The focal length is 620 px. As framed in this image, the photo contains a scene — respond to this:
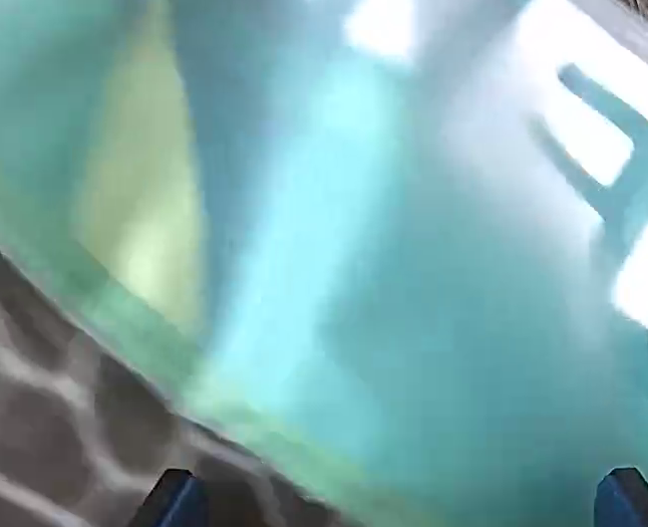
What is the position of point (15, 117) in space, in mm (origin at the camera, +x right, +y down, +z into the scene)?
(-60, -29, 108)

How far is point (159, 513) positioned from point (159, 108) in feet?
0.272

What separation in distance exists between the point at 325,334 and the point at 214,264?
0.030 metres

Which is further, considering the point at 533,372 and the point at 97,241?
the point at 533,372

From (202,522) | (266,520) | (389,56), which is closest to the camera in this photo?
(202,522)

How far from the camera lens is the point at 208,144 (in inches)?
5.35

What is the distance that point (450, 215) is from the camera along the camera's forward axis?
15.2 centimetres

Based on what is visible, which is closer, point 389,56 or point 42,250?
point 42,250

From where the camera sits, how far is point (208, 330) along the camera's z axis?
130 millimetres

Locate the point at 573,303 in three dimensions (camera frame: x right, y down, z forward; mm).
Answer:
(63, 10, 149)

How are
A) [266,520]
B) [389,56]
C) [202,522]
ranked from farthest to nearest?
[389,56], [266,520], [202,522]

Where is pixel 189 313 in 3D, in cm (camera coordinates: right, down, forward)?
(-2.8, 1.0, 12.8)

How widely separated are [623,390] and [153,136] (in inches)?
5.03

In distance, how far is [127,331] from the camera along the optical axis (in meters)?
0.119

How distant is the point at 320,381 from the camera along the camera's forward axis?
0.455ft

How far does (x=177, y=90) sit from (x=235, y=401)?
6.9cm

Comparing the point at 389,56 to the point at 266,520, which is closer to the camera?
the point at 266,520

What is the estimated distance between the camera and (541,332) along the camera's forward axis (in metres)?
0.148

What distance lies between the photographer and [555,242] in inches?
6.05

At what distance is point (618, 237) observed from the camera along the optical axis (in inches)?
6.07

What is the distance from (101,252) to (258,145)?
45 mm

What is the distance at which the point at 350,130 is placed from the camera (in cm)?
15.0

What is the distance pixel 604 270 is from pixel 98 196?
0.124 m
